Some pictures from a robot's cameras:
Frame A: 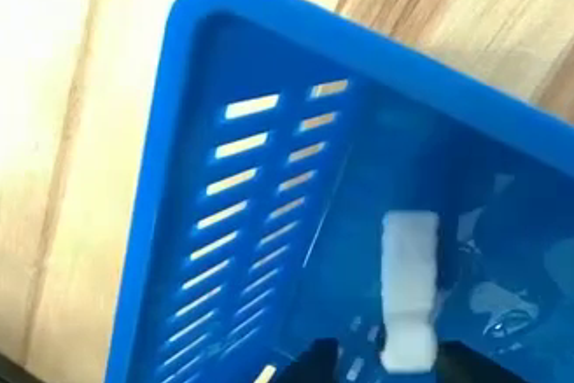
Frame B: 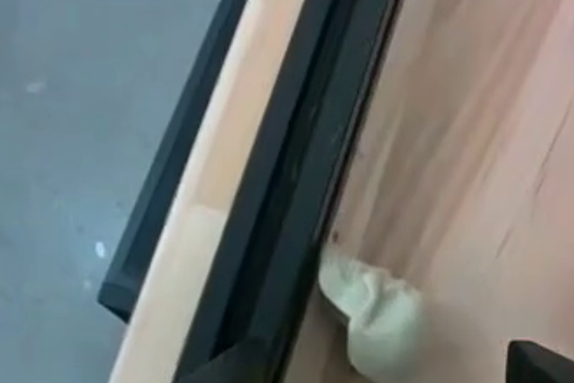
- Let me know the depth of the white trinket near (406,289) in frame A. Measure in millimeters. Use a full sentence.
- The distance between the lens and the white trinket near (406,289) in frame A is 126 millimetres.
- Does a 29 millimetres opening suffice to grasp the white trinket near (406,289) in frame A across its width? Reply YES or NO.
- YES
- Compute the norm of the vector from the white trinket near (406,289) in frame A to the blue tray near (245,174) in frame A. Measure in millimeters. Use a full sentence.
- Taking depth into account, the white trinket near (406,289) in frame A and the blue tray near (245,174) in frame A are 45 millimetres apart.
